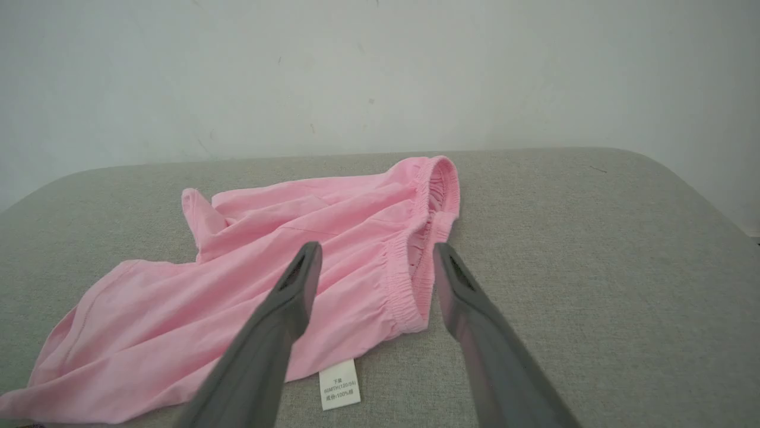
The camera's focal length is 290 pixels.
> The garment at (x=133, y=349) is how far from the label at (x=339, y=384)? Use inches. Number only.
6.2
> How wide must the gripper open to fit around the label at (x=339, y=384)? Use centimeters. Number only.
2.6
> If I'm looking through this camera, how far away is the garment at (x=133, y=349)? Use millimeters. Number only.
212
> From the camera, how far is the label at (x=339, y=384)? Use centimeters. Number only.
20.1
